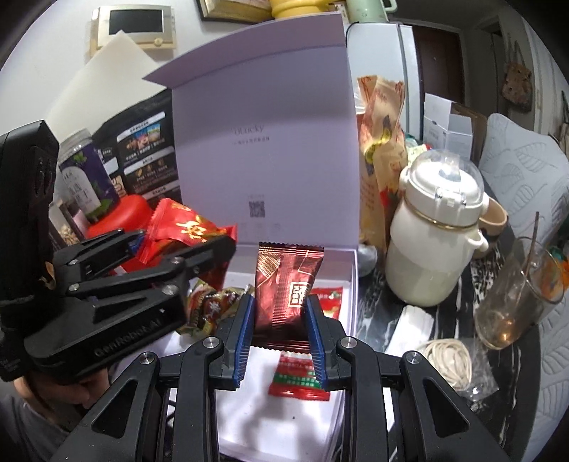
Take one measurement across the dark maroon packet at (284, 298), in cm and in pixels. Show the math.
True size: about 6.2 cm
Edge pixels: (278, 349), (292, 244)
Apparent size = sqrt((292 - 278)^2 + (349 - 244)^2) = 106 px
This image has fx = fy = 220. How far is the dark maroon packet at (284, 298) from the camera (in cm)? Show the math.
Distance = focal length * true size / apparent size = 220 * 6.2 / 106 = 12.9 cm
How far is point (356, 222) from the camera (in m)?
0.216
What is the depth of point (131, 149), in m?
0.240
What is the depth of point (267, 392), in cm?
18.1
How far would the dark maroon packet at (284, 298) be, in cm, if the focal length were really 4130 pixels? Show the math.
Distance = focal length * true size / apparent size = 4130 * 6.2 / 106 = 241.6 cm
